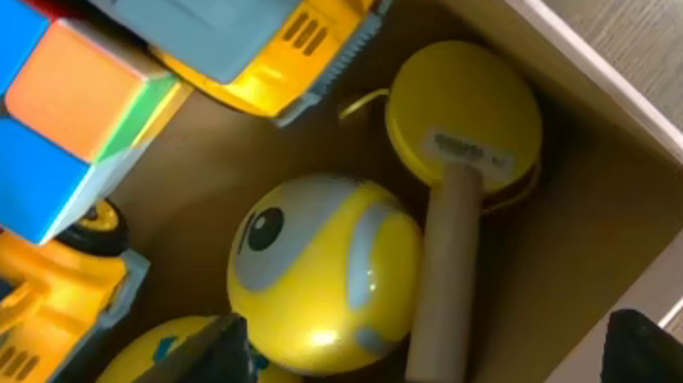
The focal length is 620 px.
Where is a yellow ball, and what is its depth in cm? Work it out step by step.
Pixel: (325, 249)
Edges: (310, 372), (335, 177)
Size in the image = sqrt((335 - 310)^2 + (372 - 177)^2) = 197 px
True size: about 5.2 cm
Distance from the camera = focal length * true size / size in the image = 620 * 5.2 / 197 = 16.4 cm
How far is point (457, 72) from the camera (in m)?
0.192
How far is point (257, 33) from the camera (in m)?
0.135
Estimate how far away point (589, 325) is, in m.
0.138
